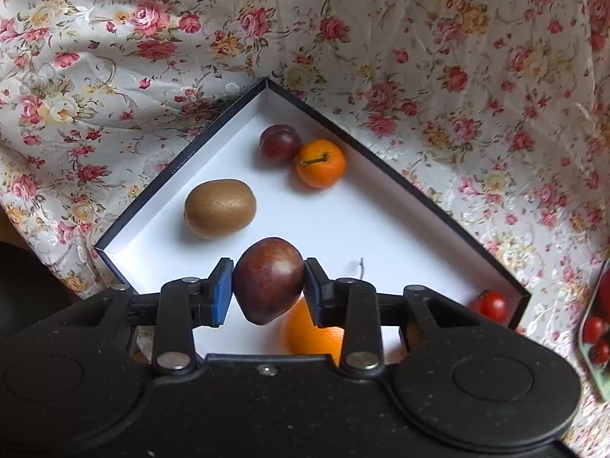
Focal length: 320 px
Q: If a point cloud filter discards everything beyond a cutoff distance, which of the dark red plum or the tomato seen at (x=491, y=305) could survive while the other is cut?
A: the dark red plum
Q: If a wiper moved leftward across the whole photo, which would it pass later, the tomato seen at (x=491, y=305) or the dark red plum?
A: the dark red plum
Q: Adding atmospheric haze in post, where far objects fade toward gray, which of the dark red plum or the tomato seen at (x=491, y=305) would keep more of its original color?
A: the dark red plum
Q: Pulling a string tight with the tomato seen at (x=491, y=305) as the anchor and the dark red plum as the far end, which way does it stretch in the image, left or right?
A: left
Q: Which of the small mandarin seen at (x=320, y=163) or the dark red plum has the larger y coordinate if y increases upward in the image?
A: the small mandarin
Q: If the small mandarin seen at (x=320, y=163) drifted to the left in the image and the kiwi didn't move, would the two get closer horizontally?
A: yes
